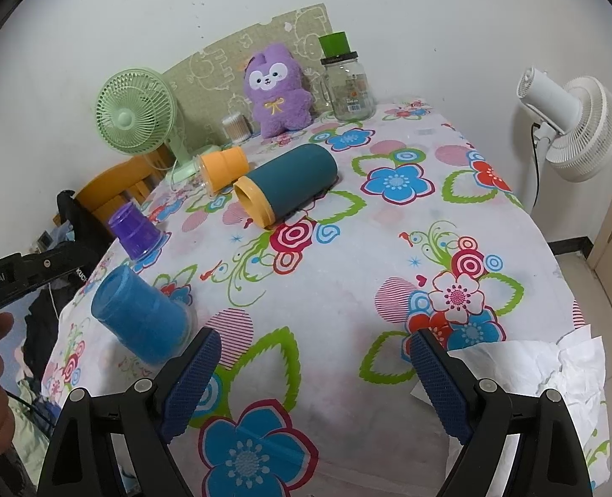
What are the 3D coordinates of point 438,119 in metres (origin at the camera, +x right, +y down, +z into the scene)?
(0.234, -0.233, 0.380)

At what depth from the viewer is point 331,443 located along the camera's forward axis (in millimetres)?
118

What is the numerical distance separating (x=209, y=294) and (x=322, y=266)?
11.6 centimetres

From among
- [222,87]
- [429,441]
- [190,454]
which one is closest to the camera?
[429,441]

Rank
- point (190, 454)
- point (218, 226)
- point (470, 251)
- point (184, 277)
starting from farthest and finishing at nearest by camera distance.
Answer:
point (218, 226) → point (184, 277) → point (470, 251) → point (190, 454)

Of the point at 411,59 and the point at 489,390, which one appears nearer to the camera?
the point at 489,390

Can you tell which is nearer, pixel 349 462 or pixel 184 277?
pixel 349 462

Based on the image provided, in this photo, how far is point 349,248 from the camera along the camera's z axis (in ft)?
0.736

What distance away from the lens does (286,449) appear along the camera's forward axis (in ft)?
0.398

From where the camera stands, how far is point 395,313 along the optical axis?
0.166 meters

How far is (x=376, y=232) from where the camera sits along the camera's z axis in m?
0.229

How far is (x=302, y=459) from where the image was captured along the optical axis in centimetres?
11.5

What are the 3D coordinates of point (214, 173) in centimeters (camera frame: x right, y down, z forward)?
(-14.4, -11.8, 38.1)

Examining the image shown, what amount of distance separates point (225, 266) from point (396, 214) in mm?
181

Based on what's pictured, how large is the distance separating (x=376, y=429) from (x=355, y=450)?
17 mm

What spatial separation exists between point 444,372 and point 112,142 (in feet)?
2.344

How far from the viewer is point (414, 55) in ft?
1.490

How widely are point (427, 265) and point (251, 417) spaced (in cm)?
16.8

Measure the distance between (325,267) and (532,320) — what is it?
170mm

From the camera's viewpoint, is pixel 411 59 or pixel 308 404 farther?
pixel 411 59

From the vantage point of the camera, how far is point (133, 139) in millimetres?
456

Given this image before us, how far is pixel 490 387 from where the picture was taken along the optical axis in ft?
0.200

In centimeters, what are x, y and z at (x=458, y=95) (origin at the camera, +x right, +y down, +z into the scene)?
(38.0, -39.5, 49.4)
